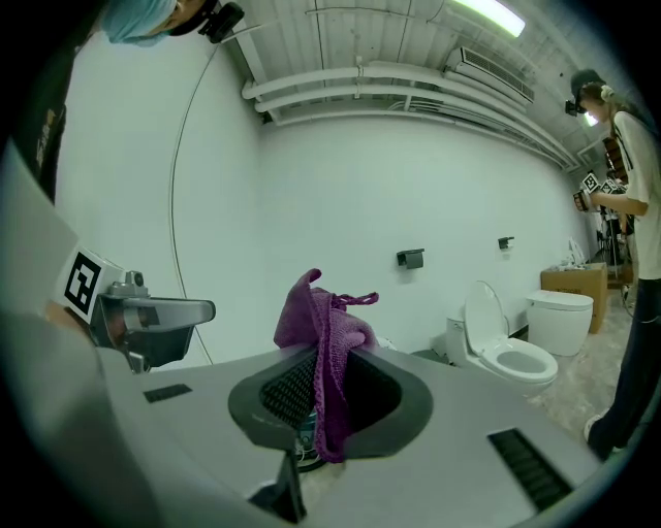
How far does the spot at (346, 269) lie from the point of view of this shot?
Seen from the camera, the spot at (346, 269) lies at a depth of 115.3 cm.
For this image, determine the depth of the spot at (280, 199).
In camera coordinates, the spot at (280, 199) has a depth of 122.0 cm.
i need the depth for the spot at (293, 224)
The estimated depth of the spot at (293, 224) from the camera is 119.8 cm.
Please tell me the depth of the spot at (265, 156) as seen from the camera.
In this image, the depth of the spot at (265, 156) is roughly 126.6 cm.
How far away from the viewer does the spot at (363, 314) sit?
Relative to the camera, the spot at (363, 314) sits at a depth of 112.3 cm.
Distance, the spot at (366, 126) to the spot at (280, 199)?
The spot at (366, 126) and the spot at (280, 199) are 113.3 cm apart.
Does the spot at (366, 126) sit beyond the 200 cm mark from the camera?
No.
